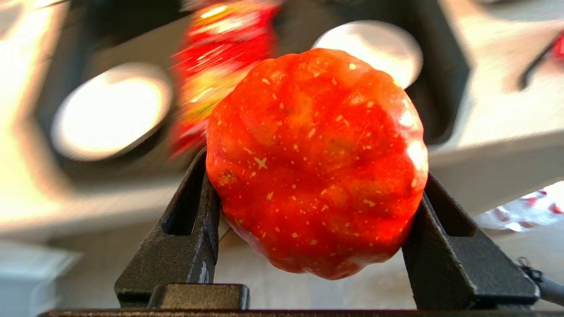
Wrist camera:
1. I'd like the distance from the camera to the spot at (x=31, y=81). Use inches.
Approx. 15 in.
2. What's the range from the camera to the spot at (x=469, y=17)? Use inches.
Approx. 13 in.
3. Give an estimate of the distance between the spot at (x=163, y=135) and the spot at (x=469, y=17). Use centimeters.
Approx. 38 cm.
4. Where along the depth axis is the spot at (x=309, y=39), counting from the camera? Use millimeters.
Approx. 345 mm.
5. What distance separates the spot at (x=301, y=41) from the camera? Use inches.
Approx. 14 in.
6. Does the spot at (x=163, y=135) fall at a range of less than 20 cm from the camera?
No.
